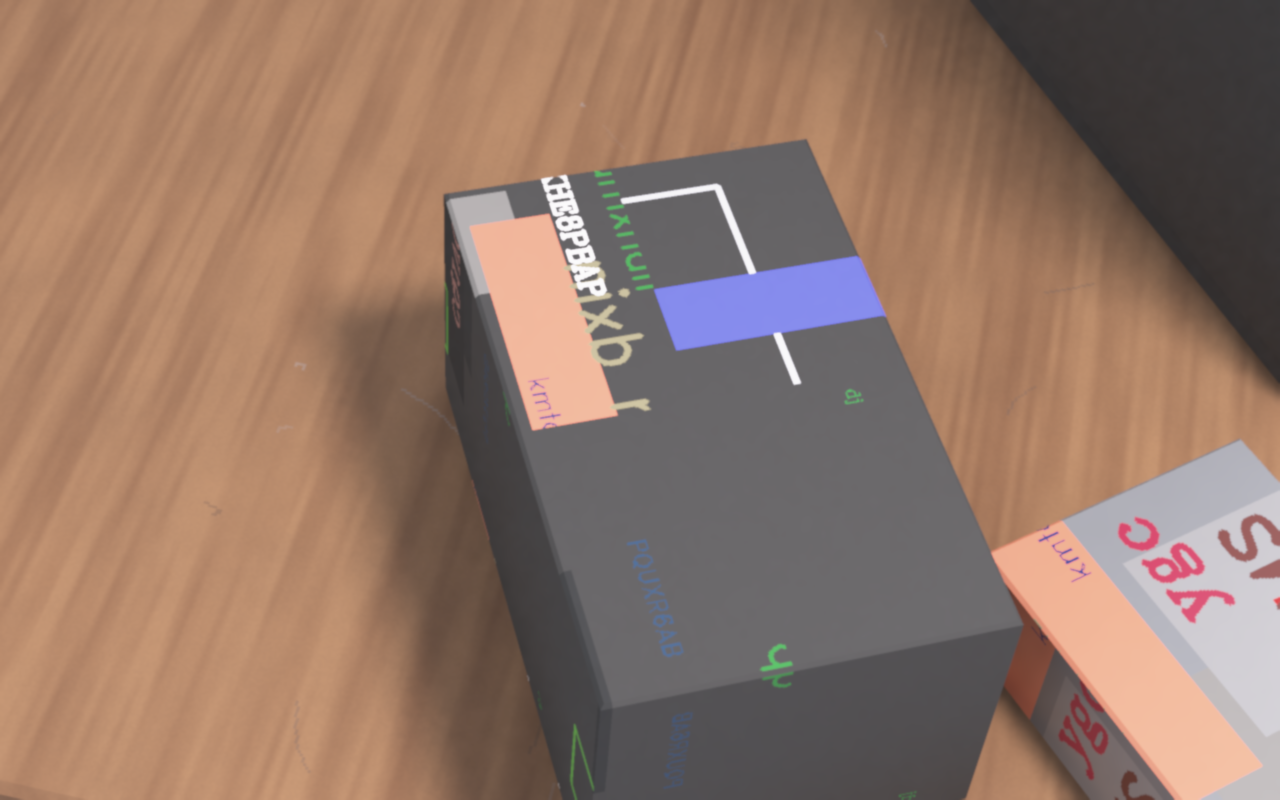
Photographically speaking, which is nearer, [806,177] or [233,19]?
[806,177]

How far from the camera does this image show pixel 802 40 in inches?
24.05

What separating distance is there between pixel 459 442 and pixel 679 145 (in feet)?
0.36

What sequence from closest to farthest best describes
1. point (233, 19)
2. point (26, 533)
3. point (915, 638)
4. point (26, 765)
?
point (915, 638) < point (26, 765) < point (26, 533) < point (233, 19)

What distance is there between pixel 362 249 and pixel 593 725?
0.590ft

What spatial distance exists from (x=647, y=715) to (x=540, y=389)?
0.07 metres

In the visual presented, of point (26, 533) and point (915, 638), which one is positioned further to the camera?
point (26, 533)

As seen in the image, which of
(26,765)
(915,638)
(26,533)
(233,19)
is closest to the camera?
(915,638)

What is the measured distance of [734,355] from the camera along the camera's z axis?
0.46 meters

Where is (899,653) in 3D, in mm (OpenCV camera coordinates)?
(46, 45, 415)

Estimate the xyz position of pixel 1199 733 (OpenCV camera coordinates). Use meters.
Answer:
(0.108, 0.064, 0.447)

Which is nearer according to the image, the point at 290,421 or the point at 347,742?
the point at 347,742

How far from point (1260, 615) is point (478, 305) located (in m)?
0.17

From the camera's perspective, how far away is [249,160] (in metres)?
0.57

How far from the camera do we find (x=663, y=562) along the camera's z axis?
42.3 cm

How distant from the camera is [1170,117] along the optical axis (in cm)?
54.4

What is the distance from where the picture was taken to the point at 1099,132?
0.58 metres

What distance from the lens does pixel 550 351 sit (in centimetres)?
45.3

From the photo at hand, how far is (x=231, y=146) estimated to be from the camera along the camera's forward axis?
0.57 m

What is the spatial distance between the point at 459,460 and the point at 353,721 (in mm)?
70

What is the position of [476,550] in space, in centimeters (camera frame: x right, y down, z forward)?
(-3.5, 3.2, 50.0)

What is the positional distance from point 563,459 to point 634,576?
0.03 meters

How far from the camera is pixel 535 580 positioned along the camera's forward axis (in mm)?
448
